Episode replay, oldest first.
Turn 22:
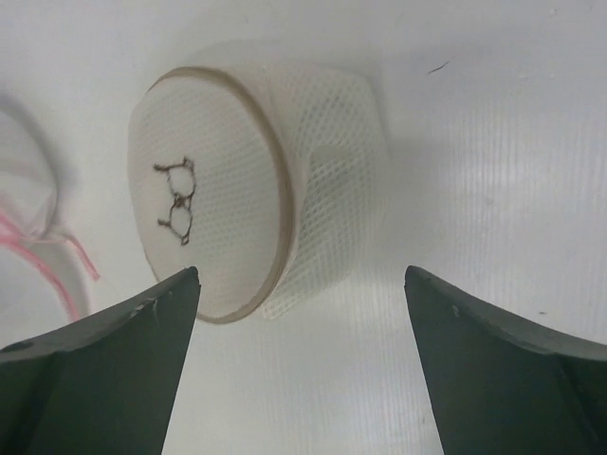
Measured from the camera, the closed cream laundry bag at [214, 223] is 22.4 cm away.
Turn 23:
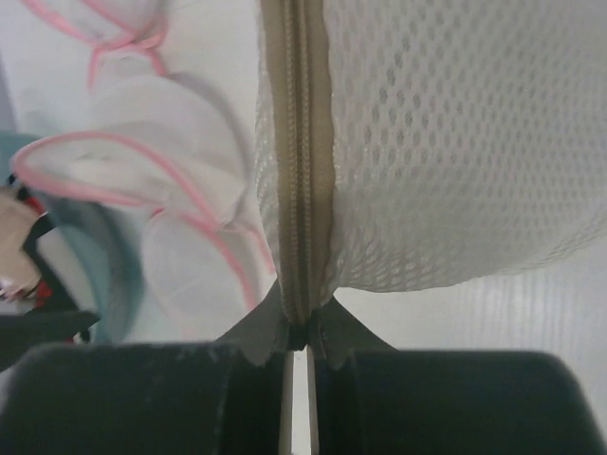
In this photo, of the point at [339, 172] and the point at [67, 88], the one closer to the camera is the point at [339, 172].
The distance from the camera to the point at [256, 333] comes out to 8.3 cm.
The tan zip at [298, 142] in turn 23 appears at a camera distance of 8.6 cm.
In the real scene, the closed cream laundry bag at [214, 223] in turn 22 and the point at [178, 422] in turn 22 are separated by 23.6 cm, point to point.
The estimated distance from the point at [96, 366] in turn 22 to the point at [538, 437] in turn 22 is 8.9 cm.
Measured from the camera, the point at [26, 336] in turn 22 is 36.8 cm away.
